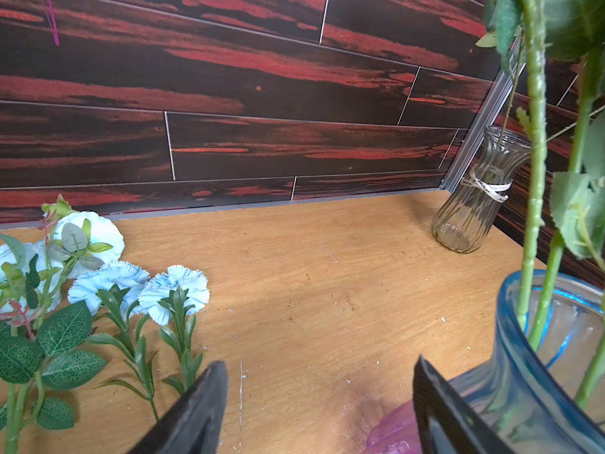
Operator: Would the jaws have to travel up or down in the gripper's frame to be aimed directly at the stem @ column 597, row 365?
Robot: down
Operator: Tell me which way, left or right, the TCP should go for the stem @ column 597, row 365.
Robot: right
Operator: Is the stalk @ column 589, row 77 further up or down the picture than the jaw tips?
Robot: up
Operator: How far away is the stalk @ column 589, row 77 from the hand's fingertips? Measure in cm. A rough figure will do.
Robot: 18 cm
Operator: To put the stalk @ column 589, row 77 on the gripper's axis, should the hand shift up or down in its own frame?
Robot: up
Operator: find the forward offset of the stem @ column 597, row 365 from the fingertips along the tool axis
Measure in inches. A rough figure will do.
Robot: 1 in
